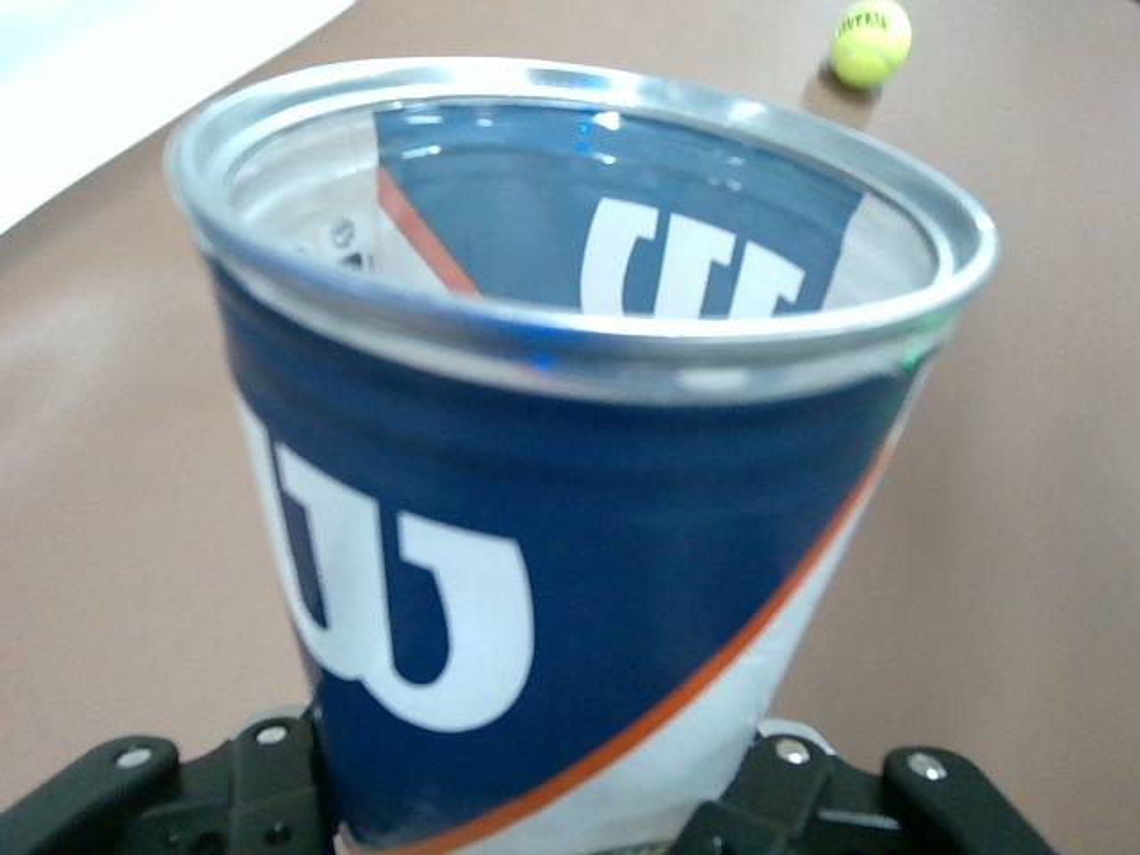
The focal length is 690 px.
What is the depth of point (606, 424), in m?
0.07
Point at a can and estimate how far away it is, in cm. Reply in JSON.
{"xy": [570, 533], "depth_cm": 7.1}
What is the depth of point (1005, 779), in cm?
37.9
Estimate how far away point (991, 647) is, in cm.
41.3
